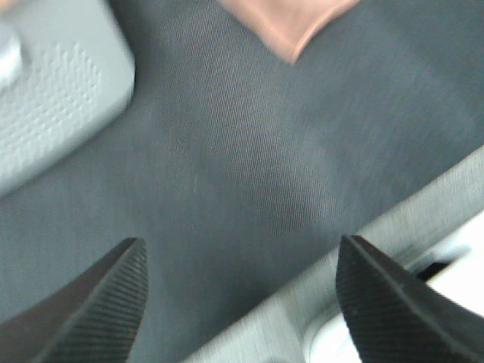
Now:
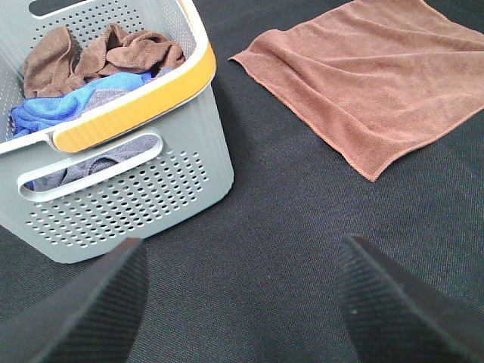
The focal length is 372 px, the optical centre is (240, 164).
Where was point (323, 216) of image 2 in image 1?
[245, 103]
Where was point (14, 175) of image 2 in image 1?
out of view
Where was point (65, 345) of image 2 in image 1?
on the gripper
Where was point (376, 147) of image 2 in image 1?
[296, 11]
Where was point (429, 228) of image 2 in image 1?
[354, 101]
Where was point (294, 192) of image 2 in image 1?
[210, 78]
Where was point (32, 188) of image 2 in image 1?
out of view
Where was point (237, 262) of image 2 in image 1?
[156, 169]
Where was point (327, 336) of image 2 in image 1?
[262, 228]
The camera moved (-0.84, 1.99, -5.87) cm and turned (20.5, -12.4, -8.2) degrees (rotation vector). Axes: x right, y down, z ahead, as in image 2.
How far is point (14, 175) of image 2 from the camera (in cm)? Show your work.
In image 1: out of view, so can't triangulate
Estimated depth: about 30.3 cm
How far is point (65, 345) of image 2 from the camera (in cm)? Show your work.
In image 1: it moves with the camera, so can't triangulate
Estimated depth: about 6.7 cm
